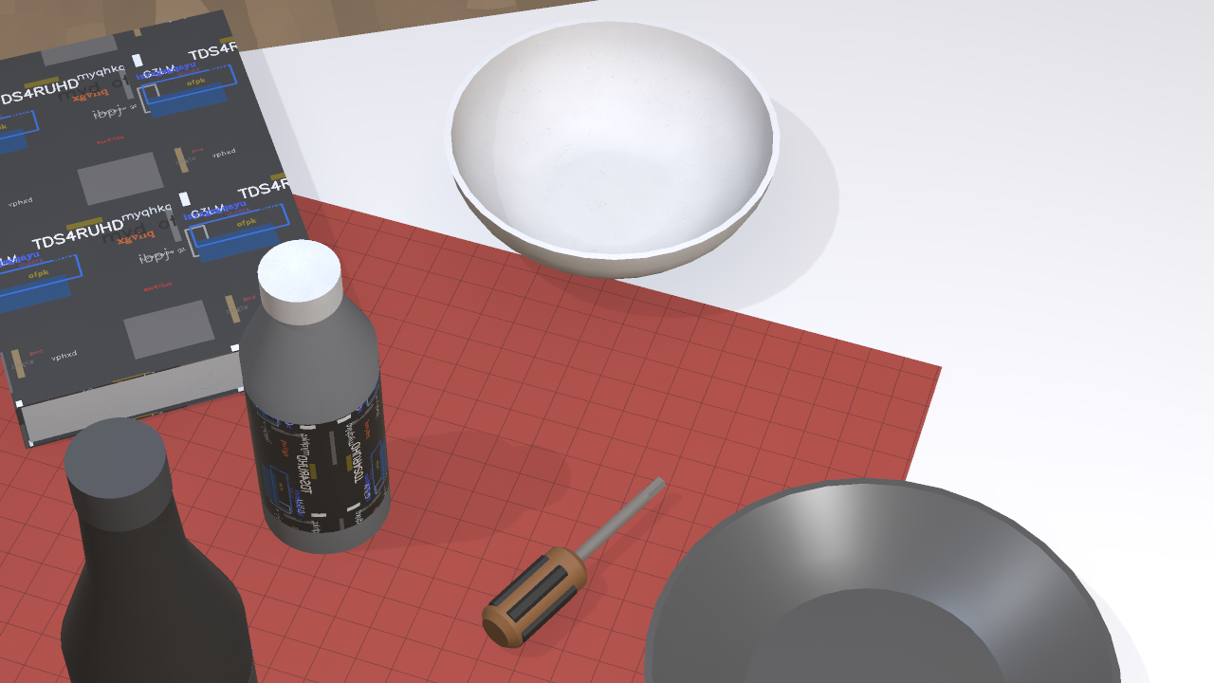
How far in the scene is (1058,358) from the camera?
42.26 inches

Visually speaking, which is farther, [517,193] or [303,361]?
[517,193]

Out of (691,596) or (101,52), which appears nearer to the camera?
(691,596)

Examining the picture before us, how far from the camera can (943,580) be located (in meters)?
0.990

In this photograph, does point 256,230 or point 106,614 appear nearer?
point 106,614

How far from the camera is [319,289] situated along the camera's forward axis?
902 mm

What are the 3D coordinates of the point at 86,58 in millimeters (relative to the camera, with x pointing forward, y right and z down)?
(1138, -236, -129)

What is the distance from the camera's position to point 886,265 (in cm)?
110.5

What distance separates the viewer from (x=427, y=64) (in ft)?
3.871

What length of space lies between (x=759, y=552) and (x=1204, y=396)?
21.5 cm

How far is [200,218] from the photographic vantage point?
3.537ft

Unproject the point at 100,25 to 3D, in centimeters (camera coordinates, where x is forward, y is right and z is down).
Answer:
(207.7, -42.0, -26.2)

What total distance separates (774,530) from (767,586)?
0.074ft

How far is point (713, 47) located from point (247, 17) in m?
1.031

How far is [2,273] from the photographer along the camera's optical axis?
105.6 cm

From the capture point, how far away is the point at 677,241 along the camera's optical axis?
1105 mm

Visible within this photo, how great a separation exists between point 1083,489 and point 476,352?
0.855ft

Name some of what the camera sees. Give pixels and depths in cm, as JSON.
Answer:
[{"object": "screwdriver", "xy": [551, 581], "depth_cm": 97.1}]
